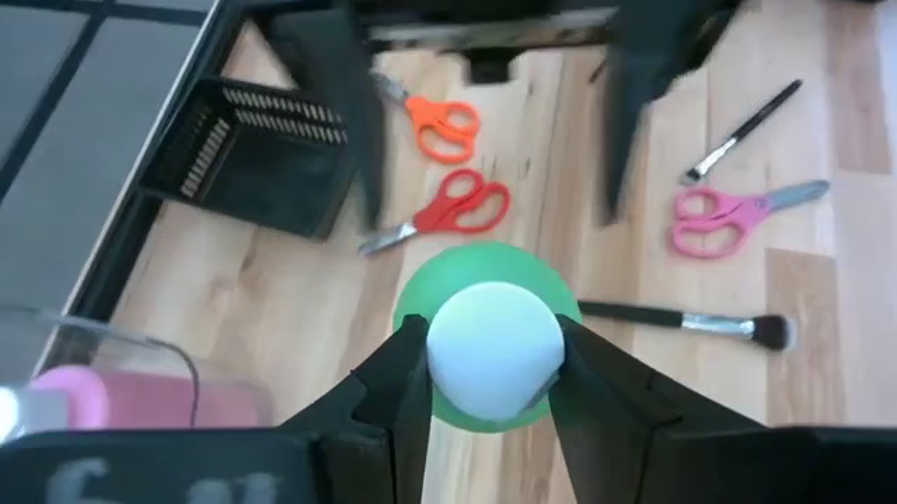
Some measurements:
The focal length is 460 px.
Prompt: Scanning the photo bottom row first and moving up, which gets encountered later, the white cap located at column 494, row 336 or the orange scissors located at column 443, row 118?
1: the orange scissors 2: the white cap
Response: 1

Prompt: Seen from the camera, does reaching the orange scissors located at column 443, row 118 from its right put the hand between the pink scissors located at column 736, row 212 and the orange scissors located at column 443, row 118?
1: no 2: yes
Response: 2

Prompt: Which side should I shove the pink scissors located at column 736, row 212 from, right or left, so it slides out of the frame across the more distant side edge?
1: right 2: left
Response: 1

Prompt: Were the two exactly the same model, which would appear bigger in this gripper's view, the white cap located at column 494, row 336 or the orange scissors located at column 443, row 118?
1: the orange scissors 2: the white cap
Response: 2

